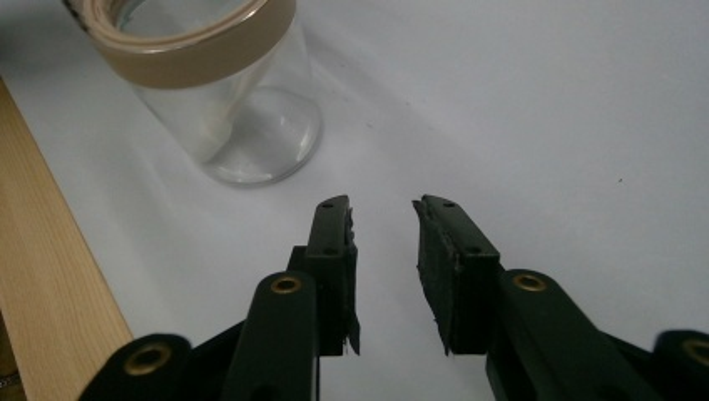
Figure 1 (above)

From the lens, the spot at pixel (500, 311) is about 6.8 centimetres away.
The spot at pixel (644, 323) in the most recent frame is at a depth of 15.2 centimetres.
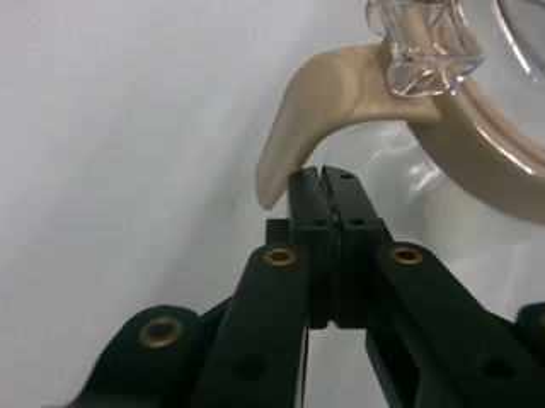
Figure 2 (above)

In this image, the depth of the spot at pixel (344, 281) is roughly 8.4 centimetres.
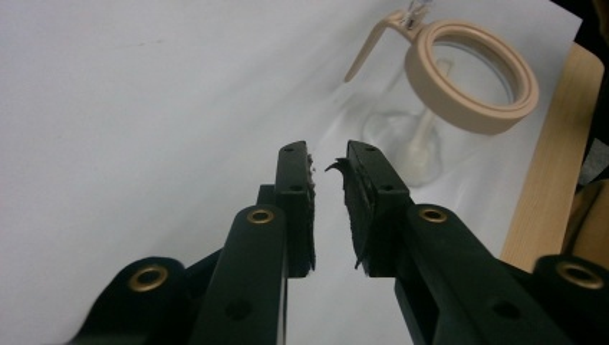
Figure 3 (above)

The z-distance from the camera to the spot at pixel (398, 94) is 29.5 centimetres.
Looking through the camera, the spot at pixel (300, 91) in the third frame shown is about 26.6 centimetres away.
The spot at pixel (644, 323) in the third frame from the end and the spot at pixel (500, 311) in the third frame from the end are 13.1 centimetres apart.
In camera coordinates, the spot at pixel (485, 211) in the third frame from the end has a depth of 18.1 centimetres.
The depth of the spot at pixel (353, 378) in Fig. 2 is 14.1 centimetres.
